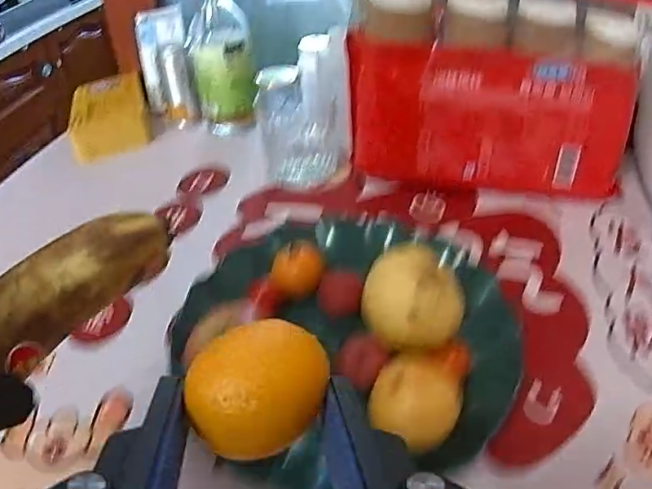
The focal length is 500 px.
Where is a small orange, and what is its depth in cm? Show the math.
Location: (299, 263)
Opposite edges: (279, 289), (318, 249)
Span in pixels = √((318 − 279)² + (289 − 249)²) = 56 px
Physical span ≈ 4.2 cm
Depth = focal length × physical span / span in pixels = 500 × 4.2 / 56 = 37.5 cm
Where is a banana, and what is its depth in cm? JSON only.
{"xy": [77, 275], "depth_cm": 16.2}
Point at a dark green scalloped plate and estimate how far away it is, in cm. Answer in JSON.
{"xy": [349, 245], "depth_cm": 39.9}
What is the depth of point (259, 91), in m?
0.587
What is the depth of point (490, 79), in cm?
37.4
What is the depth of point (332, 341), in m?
0.343
